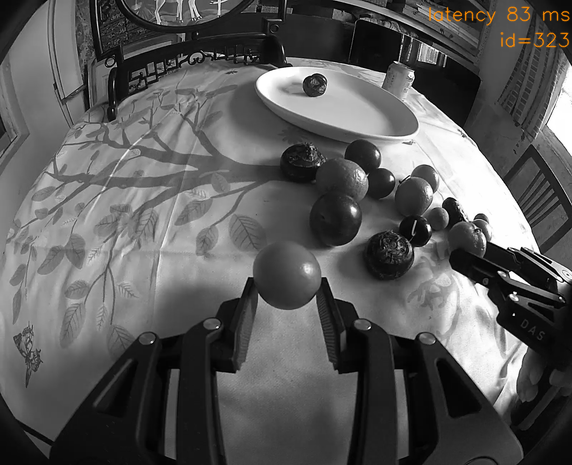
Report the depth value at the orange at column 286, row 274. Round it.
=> That's 10 cm.
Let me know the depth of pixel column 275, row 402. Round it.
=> The depth is 10 cm.
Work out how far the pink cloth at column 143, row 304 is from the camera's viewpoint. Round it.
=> Depth: 12 cm.
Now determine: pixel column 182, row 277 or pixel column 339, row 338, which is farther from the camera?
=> Pixel column 182, row 277 lies farther out.
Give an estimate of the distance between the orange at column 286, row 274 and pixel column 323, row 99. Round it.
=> The distance is about 32 cm.
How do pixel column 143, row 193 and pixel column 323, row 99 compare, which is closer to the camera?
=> Pixel column 143, row 193, I think.
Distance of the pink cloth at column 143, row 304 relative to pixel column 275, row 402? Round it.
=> The distance is about 11 cm.
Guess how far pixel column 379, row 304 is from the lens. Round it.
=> Pixel column 379, row 304 sits about 15 cm away.
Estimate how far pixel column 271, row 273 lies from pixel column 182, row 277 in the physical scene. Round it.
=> ~8 cm
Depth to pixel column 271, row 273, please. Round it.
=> 10 cm.
